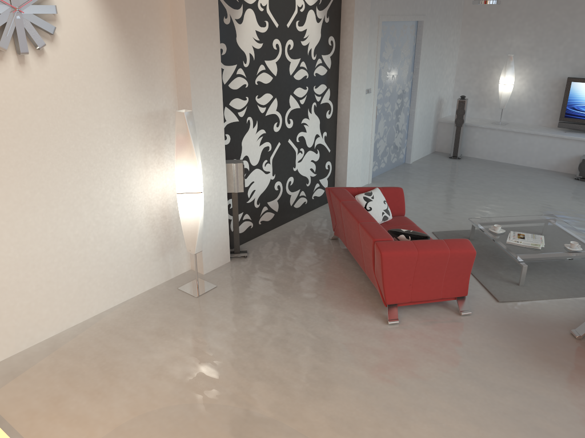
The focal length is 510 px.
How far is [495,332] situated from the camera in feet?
14.5

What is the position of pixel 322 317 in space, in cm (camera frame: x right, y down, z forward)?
(27, 90, 462)

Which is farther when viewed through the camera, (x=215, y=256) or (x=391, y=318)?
(x=215, y=256)

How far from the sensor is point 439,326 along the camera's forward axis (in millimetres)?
4504

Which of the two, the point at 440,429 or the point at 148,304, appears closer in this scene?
the point at 440,429

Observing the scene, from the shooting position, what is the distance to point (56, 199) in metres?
4.08

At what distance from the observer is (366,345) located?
4235 mm

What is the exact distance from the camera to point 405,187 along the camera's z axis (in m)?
8.08

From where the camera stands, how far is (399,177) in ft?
28.2

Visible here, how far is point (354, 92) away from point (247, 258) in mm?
2817

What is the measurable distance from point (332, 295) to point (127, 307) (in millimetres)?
1962

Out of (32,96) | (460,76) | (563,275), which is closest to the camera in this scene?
(32,96)

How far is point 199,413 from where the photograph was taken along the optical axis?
3.51m

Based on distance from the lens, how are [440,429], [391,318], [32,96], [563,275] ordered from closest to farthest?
[440,429] < [32,96] < [391,318] < [563,275]

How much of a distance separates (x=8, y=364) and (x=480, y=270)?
4.56m

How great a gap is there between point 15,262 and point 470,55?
8.89 m

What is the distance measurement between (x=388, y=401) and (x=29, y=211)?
306 cm

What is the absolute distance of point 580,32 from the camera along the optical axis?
28.3 ft

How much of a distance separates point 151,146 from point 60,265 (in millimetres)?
1314

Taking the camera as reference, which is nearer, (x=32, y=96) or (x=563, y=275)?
(x=32, y=96)

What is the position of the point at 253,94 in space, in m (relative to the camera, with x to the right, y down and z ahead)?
(-0.43, -1.38, 5.62)

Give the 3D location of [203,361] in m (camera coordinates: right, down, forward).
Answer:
(-0.71, 1.14, 4.04)

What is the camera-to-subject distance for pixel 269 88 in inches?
229
